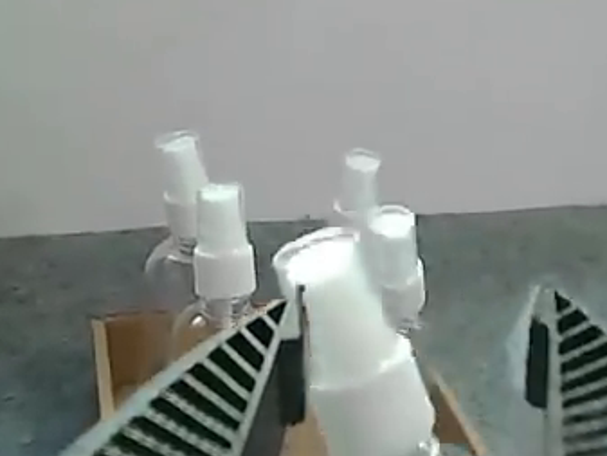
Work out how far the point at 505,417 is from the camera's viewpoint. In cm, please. About 42.0 centimetres.
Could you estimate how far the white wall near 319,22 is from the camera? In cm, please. 49.8 centimetres, roughly.
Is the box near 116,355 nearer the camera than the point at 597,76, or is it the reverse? It looks like the box near 116,355 is nearer.
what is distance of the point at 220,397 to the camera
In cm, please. 10.7 centimetres, roughly.
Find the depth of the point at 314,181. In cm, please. Looks like 55.8 centimetres.
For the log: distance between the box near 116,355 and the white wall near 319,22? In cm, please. The distance is about 23.4 centimetres.
